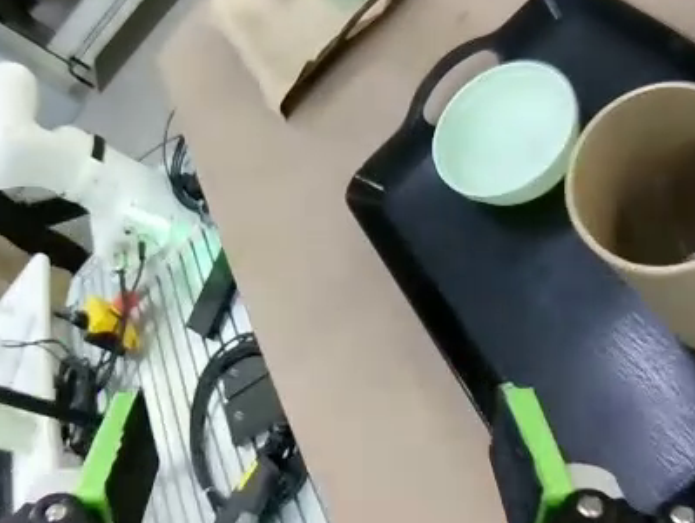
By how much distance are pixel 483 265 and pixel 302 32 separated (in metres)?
0.439

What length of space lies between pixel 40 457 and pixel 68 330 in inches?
11.53

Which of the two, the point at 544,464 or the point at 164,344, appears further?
the point at 164,344

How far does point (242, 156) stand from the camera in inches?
29.23

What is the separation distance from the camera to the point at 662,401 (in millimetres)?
342

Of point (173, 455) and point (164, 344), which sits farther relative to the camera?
point (164, 344)

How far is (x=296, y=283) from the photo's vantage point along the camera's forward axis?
0.594m

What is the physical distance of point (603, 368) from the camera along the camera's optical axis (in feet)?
1.233

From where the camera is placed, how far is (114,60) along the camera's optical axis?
3888 millimetres

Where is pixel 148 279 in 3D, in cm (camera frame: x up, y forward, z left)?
(-3.2, 102.9, 33.4)

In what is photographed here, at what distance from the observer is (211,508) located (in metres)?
0.746

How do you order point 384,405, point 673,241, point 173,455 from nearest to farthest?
point 673,241
point 384,405
point 173,455

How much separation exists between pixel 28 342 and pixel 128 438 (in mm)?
1168

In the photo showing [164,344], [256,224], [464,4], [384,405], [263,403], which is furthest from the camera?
[164,344]

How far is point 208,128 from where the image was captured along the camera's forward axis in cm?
82.6

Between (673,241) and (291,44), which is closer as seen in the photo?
(673,241)

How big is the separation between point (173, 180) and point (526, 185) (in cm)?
76.4

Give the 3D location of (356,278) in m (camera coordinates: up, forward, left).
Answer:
(-0.014, 0.547, -0.008)

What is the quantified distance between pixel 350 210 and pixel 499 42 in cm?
19.7

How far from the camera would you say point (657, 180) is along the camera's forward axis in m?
0.297

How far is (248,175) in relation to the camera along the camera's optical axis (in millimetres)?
717

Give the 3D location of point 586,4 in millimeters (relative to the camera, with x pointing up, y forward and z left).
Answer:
(217, 483, -207)

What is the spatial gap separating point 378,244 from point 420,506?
205 mm
